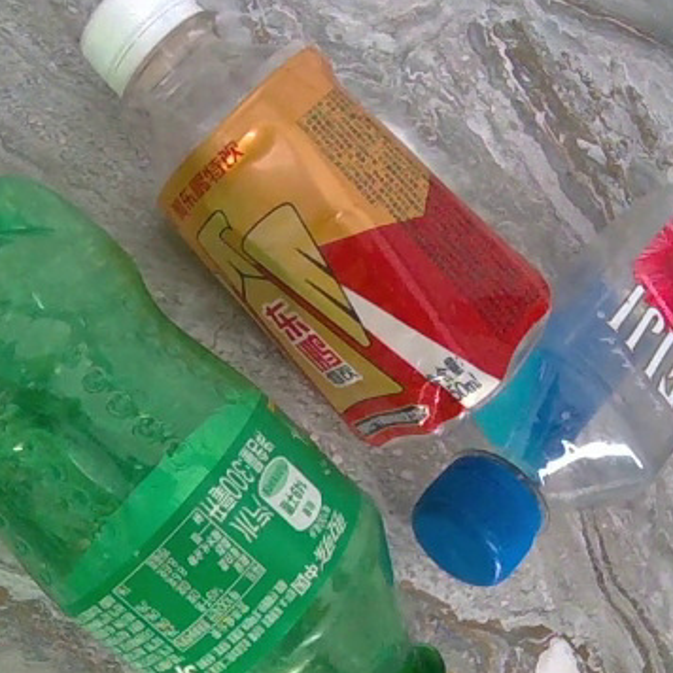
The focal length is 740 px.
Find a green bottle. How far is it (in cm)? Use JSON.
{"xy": [135, 526], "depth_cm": 13.3}
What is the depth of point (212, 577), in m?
0.134
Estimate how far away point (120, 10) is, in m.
0.173
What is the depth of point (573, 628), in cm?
24.4
